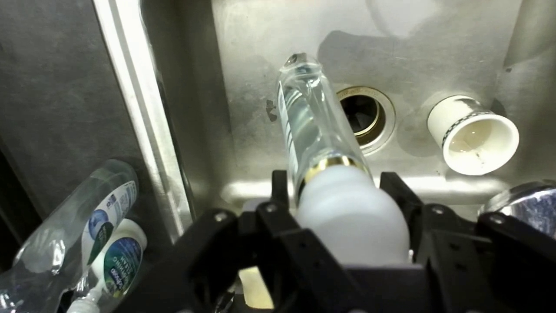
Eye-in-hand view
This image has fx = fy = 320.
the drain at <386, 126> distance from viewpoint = 48.8 cm
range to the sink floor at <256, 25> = 42.6 cm
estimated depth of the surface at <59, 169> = 40.6 cm
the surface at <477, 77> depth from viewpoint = 43.7 cm
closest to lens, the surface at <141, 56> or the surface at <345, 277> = The surface at <345, 277>
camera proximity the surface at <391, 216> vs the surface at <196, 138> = The surface at <391, 216>
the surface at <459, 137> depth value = 46.1 cm
